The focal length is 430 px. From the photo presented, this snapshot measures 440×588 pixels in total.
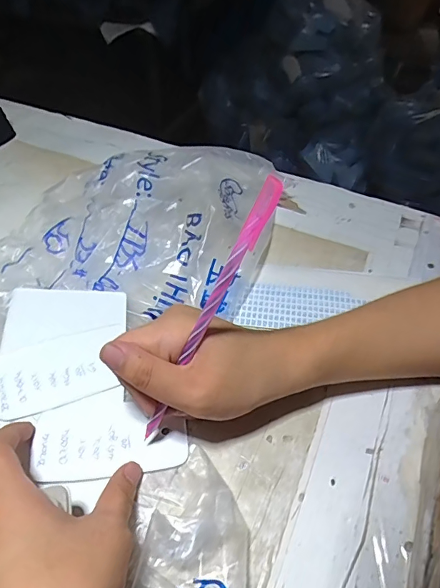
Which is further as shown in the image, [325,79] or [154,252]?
[325,79]

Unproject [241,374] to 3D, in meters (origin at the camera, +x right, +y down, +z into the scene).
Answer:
(0.013, 0.050, 0.264)

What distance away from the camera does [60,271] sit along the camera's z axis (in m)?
0.377

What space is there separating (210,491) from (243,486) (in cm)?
2.4

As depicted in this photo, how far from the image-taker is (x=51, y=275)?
374 millimetres

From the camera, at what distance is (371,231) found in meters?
0.457

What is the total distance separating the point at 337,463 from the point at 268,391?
7.1 centimetres

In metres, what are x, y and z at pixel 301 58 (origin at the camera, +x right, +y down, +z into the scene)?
(0.331, -0.952, 1.727)

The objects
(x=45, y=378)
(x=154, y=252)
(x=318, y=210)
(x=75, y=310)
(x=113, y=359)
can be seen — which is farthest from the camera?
(x=318, y=210)

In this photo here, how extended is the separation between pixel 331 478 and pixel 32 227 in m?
0.334

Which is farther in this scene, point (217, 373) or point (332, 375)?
point (332, 375)

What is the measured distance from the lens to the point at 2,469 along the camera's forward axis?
0.227m

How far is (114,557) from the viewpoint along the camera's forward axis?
0.201m

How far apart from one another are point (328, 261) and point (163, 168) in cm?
18.4

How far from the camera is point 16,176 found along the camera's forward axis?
531 mm

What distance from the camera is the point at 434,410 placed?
318mm

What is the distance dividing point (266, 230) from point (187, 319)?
8.15 inches

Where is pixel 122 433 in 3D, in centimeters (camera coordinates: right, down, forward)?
(-6.9, 9.8, 30.1)

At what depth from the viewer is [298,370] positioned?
0.282 metres

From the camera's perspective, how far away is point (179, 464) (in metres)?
0.289

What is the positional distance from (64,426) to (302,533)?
172 mm

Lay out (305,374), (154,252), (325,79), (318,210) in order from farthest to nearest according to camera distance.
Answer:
1. (325,79)
2. (318,210)
3. (154,252)
4. (305,374)

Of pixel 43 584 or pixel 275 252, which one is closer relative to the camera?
pixel 43 584
